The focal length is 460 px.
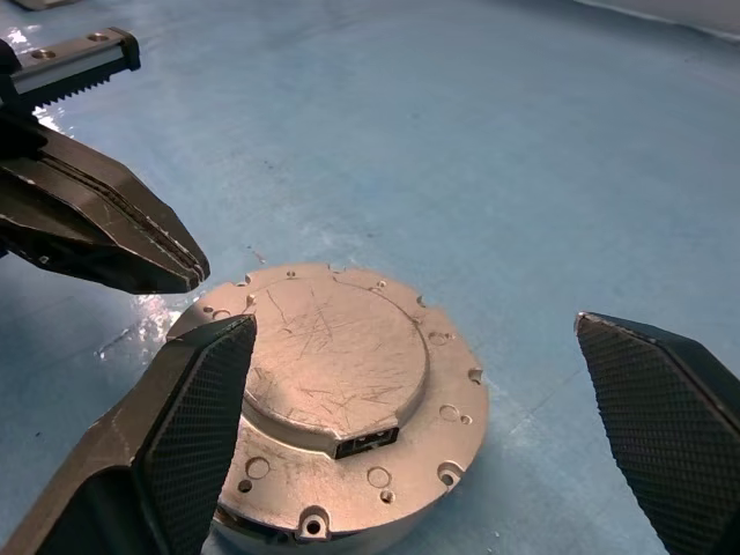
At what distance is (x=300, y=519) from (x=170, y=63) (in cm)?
47.4

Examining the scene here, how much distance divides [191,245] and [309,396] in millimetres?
50

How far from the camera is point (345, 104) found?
37.6cm

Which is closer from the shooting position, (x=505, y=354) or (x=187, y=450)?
(x=187, y=450)

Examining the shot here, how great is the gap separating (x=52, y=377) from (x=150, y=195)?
120 millimetres

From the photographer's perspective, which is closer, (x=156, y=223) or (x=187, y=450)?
(x=187, y=450)

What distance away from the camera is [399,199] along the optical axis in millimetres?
285

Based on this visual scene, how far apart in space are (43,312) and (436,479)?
8.13 inches

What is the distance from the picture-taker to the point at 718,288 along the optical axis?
22.0cm

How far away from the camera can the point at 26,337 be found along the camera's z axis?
21.0 cm

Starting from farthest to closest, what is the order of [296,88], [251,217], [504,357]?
[296,88], [251,217], [504,357]

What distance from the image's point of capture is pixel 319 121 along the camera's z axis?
0.355m

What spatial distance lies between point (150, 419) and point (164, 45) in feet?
1.762

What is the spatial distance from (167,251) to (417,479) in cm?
8.6

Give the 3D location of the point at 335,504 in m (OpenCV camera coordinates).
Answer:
(-0.007, 0.054, 0.109)

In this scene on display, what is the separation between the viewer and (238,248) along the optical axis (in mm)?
249

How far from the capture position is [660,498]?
0.242ft

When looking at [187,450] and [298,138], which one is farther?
[298,138]

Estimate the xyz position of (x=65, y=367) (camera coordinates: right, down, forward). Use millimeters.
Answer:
(-132, 39, 198)

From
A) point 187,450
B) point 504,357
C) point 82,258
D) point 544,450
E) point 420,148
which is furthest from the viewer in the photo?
point 420,148

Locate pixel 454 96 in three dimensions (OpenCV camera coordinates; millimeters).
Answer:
(74, -153, 383)

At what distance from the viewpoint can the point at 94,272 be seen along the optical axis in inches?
4.63

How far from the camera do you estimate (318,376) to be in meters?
0.120
